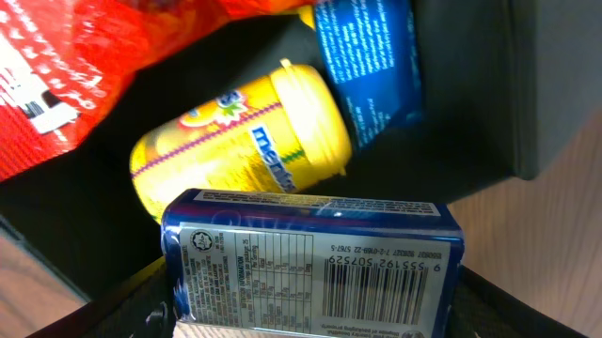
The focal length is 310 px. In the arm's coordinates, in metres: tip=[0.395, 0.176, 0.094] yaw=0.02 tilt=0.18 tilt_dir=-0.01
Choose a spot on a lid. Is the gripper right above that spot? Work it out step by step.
Lid: pixel (302, 89)
Spot straight below the gripper: (297, 279)
Gap right in the image ≈ 0.010 m
Gap up in the image ≈ 0.050 m
Image right, in the arm's axes = (cos(yaw), sin(yaw)) = (cos(0.02), sin(0.02)) = (1.000, 0.020)
Image up, in the arm's axes = (-sin(yaw), cos(yaw)) = (-0.020, 1.000)
Move = gap right × image right + gap up × image up = 0.010 × (1.000, 0.020) + 0.050 × (-0.020, 1.000) = (0.009, 0.050) m
New position = tip + move = (0.395, 0.176) + (0.009, 0.050) = (0.404, 0.226) m
Distance to move = √(0.009² + 0.050²) = 0.051 m
Lined up (within 0.02 m)? 0.051 ≥ 0.02, so no
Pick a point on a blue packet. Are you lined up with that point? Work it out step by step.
Blue packet: pixel (364, 28)
Spot straight below the gripper: (297, 279)
Gap right in the image ≈ 0.039 m
Gap up in the image ≈ 0.071 m
Image right, in the arm's axes = (cos(yaw), sin(yaw)) = (cos(0.02), sin(0.02)) = (1.000, 0.020)
Image up, in the arm's axes = (-sin(yaw), cos(yaw)) = (-0.020, 1.000)
Move = gap right × image right + gap up × image up = 0.039 × (1.000, 0.020) + 0.071 × (-0.020, 1.000) = (0.038, 0.072) m
New position = tip + move = (0.395, 0.176) + (0.038, 0.072) = (0.433, 0.248) m
Distance to move = √(0.038² + 0.072²) = 0.081 m
Lined up (within 0.02 m)? 0.081 ≥ 0.02, so no
